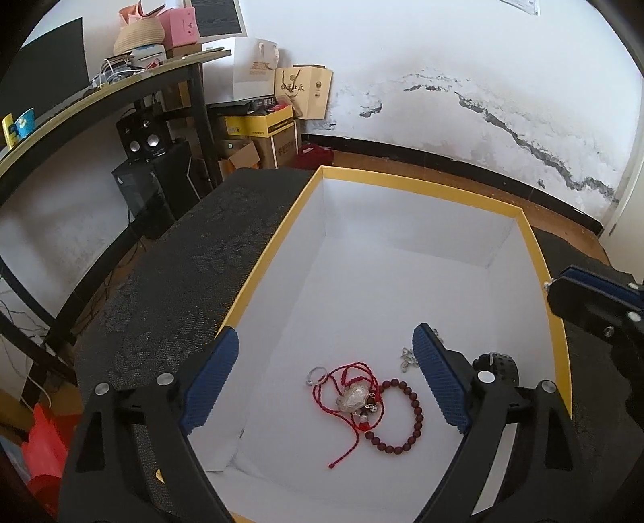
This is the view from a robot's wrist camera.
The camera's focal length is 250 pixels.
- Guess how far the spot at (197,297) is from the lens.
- About 0.279m
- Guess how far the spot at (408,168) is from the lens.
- About 1.394m
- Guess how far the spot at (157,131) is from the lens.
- About 0.671m
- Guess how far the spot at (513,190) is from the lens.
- About 1.226m
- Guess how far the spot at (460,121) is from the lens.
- About 1.113m
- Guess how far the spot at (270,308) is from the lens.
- About 0.202m
